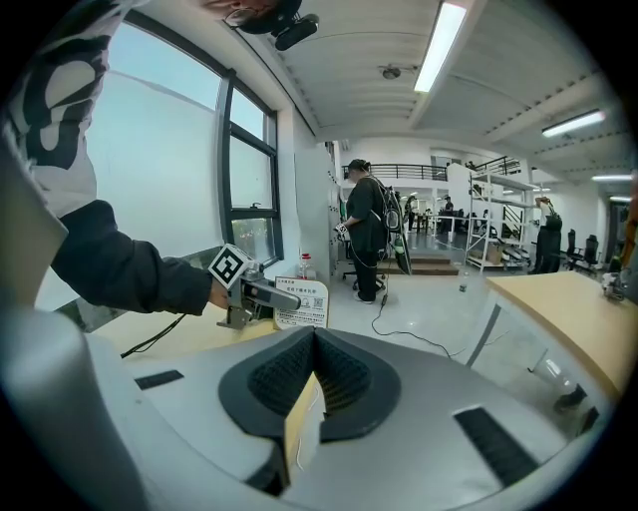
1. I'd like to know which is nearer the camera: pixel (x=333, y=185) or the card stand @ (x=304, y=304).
card stand @ (x=304, y=304)
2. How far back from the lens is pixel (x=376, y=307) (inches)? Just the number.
59.2
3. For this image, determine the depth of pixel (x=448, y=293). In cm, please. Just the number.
153.9
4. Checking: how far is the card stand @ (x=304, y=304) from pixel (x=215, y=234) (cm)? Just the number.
121.6
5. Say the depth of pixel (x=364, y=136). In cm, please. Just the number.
243.9
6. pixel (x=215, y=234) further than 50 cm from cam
yes
